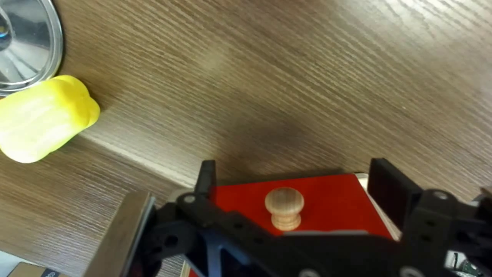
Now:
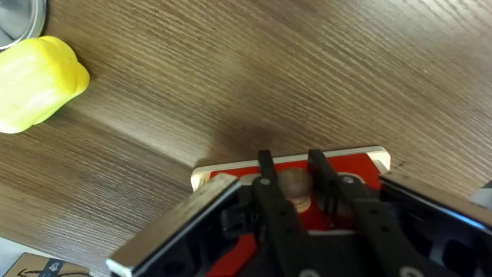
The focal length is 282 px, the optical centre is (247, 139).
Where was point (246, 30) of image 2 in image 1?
[242, 70]
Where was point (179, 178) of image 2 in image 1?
hidden
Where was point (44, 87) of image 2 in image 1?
[60, 122]
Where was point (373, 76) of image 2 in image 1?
[357, 111]
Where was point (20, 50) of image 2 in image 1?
[39, 91]
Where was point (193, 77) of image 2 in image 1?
[194, 110]
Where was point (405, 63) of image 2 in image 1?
[385, 100]
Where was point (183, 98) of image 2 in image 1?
[184, 128]
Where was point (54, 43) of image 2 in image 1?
[69, 82]
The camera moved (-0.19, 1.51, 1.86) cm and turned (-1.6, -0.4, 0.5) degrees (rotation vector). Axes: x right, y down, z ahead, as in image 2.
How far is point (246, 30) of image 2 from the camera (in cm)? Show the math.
In image 1: (242, 70)
Lens distortion: small
Without the rotation = (242, 70) rotated by (1.6, 0.4, -0.5) degrees = (243, 62)
Disparity in y = 62 - 30 = 32 px
Pixels from centre = 62 - 139 = -77 px
Depth = (focal length · move down - pixels from centre · move ahead) / disparity = (282 · 1.51 - (-77) · 1.86) / 32 = (425.82 - (-143.22)) / 32 = 569.04 / 32 = 17.8 cm
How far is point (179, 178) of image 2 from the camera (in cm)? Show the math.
In image 1: hidden, so can't triangulate
Depth ≈ 23.2 cm
